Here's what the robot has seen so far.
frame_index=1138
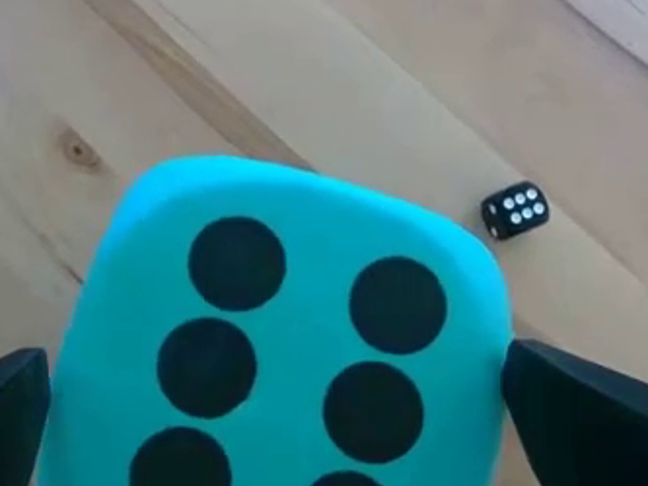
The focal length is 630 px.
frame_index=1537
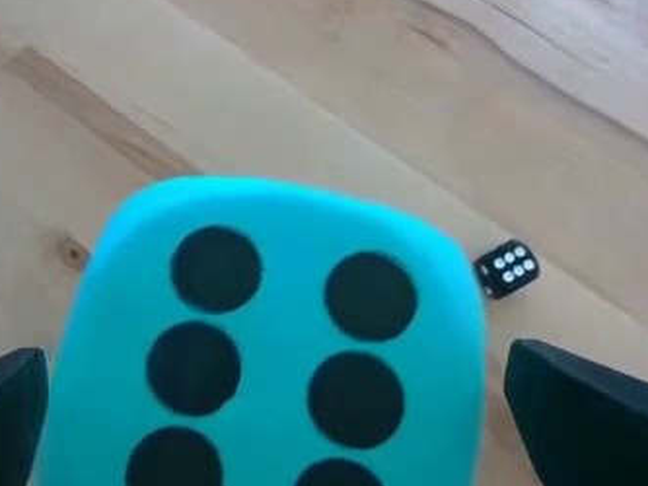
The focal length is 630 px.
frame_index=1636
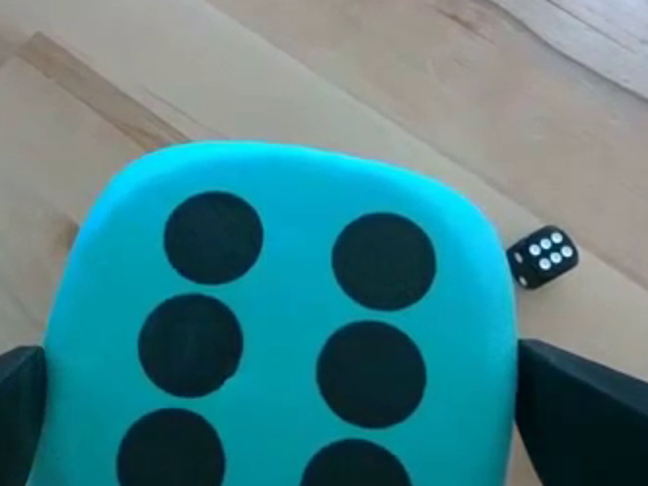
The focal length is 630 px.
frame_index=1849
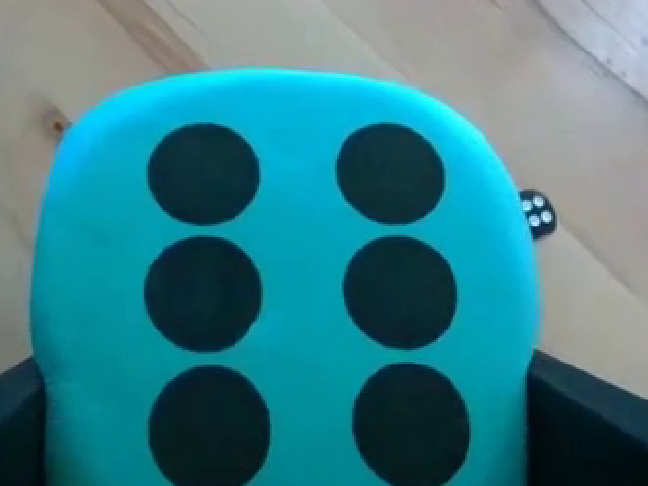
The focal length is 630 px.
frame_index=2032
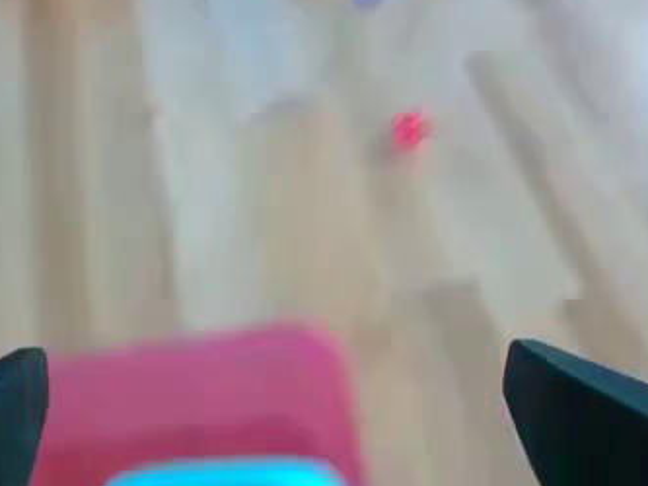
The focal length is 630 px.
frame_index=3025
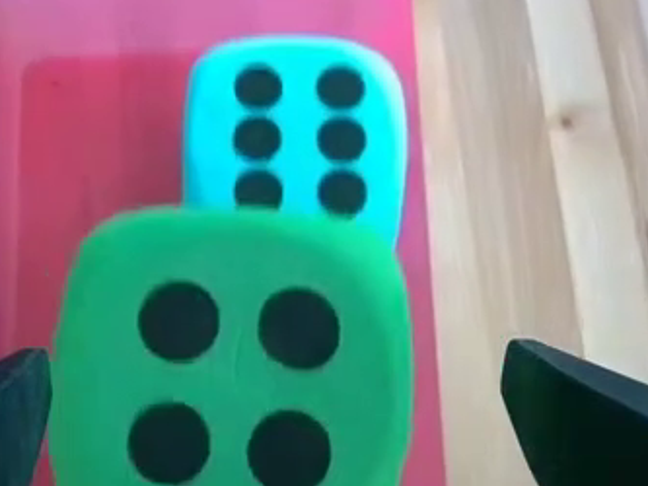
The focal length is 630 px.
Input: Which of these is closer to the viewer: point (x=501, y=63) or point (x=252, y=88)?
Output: Point (x=252, y=88)
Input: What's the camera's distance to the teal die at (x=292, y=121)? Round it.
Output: 22 centimetres
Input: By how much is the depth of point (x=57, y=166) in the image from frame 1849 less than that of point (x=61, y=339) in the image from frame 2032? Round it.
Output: 19 centimetres
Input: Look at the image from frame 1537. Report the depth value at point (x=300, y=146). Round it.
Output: 21 centimetres
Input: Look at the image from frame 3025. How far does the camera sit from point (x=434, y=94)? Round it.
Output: 32 centimetres
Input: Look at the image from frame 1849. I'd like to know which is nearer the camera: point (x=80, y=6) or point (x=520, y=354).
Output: Point (x=520, y=354)
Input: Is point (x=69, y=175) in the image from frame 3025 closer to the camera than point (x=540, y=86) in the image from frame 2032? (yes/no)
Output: Yes
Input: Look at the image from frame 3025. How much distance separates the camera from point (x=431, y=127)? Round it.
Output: 32 centimetres
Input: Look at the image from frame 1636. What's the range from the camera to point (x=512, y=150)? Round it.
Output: 21 centimetres
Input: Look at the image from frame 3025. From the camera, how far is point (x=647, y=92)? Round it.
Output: 33 centimetres
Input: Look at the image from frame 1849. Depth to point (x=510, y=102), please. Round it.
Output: 21 centimetres
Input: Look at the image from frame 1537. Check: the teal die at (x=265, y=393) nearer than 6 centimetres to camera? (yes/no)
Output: No
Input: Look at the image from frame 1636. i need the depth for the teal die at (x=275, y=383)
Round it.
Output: 10 centimetres
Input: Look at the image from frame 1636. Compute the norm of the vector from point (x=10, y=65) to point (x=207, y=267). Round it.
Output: 15 centimetres
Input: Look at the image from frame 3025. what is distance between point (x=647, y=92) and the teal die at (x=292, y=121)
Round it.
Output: 20 centimetres
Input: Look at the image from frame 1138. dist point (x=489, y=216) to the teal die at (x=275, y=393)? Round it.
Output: 11 centimetres
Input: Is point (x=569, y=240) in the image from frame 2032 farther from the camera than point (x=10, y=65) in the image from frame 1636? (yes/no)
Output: Yes
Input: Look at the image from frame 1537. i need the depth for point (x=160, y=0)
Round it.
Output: 23 centimetres
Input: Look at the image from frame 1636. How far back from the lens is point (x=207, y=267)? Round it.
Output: 10 centimetres
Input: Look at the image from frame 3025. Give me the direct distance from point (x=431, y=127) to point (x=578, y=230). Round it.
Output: 8 centimetres
